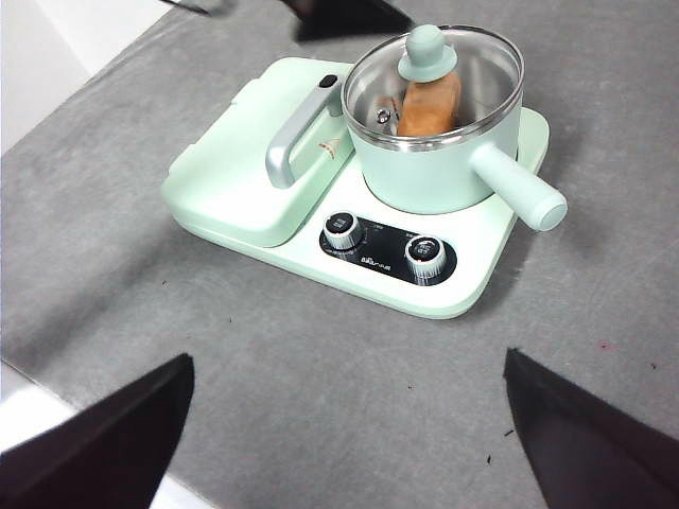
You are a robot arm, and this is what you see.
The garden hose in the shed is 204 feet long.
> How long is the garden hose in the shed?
204 feet
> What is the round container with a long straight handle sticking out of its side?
It is a small cooking pot.
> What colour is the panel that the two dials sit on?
Black
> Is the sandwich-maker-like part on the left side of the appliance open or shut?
It is shut.
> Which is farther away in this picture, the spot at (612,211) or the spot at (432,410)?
The spot at (612,211).
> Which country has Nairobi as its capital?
Kenya
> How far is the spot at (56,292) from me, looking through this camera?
22.7 in from the camera.
